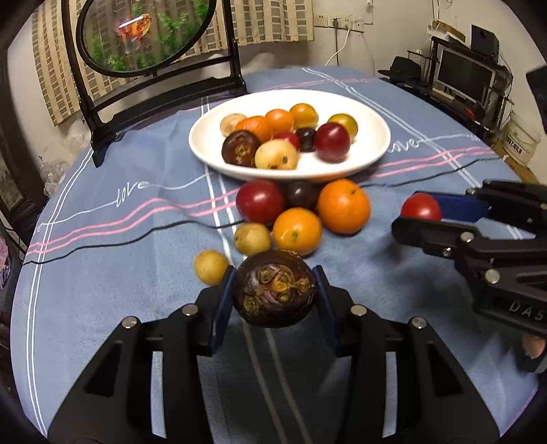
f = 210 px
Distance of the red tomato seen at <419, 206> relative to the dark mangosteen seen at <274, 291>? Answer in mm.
96mm
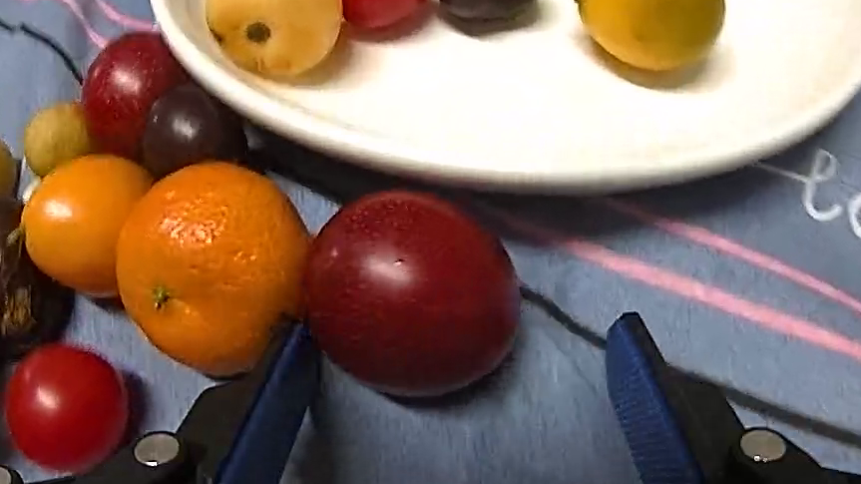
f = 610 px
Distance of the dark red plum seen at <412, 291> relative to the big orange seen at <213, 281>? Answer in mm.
39mm
